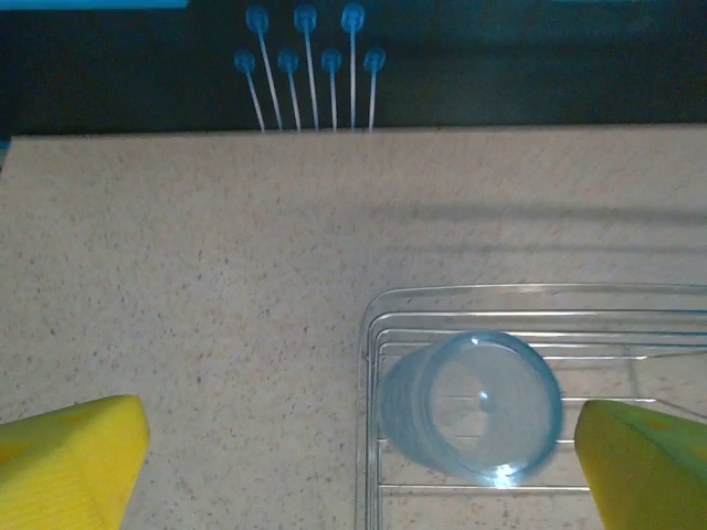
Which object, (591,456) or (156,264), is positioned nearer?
(591,456)

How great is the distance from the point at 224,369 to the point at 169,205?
0.550 ft

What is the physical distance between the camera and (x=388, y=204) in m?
0.407

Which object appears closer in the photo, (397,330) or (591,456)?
(591,456)

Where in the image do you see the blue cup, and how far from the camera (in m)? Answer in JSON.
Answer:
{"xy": [475, 406], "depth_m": 0.183}

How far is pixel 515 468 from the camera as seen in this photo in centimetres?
17.7

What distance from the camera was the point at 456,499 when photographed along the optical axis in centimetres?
31.7

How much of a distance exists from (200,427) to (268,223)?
7.22 inches

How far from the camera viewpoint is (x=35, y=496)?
0.064m

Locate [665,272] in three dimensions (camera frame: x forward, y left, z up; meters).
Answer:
(0.381, -0.280, -0.007)

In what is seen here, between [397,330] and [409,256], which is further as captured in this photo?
[409,256]

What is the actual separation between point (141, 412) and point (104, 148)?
1.392ft

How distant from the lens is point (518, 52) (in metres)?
0.357

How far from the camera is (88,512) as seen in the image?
0.076 m

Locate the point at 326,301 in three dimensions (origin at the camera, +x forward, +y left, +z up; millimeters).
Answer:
(373, 23, -32)

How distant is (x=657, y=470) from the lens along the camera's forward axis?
69 mm

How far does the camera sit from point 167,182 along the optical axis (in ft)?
1.370

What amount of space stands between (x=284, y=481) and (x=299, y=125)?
12.76 inches
